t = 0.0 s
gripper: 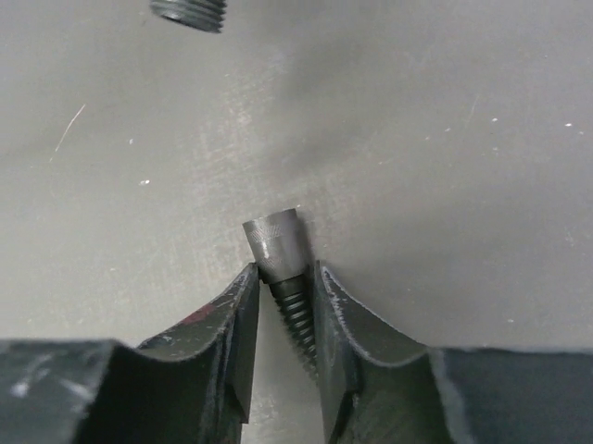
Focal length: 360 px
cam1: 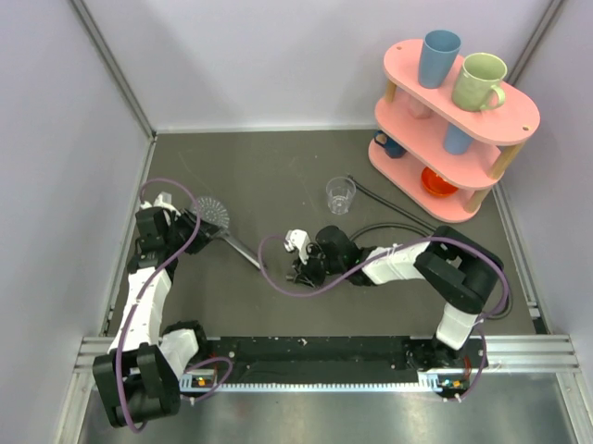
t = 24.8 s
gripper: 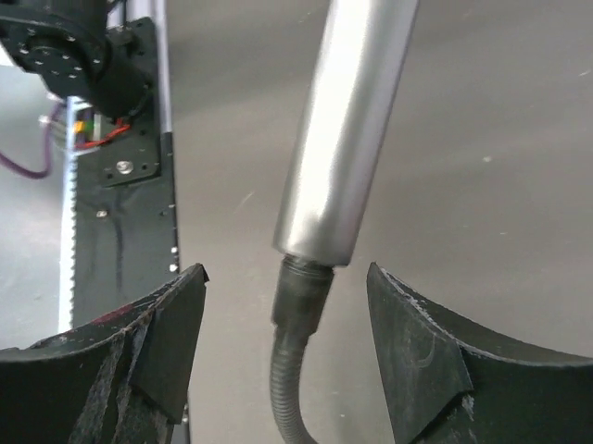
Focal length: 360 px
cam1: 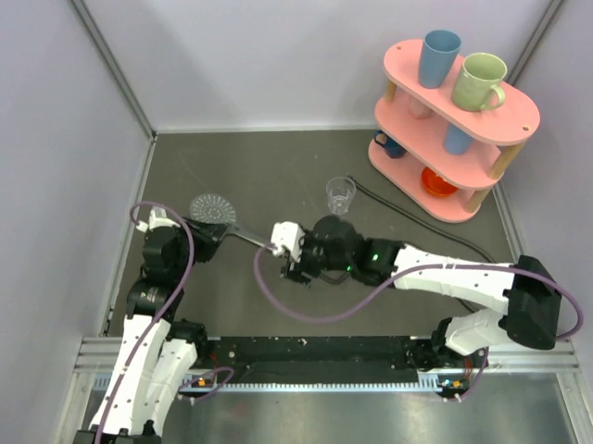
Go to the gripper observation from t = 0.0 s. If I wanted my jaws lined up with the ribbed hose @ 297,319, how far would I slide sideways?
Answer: 0.4 cm to the right
